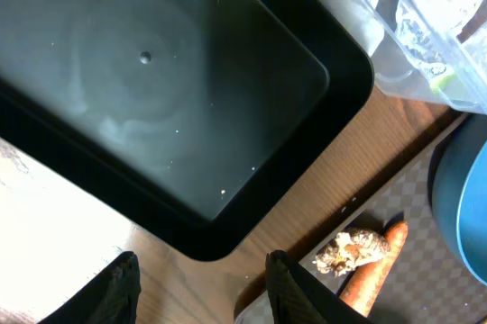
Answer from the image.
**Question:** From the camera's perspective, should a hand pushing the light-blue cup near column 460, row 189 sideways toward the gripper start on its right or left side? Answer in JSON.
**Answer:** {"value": "right"}

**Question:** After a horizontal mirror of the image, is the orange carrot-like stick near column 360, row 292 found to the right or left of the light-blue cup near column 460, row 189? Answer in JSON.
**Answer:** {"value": "right"}

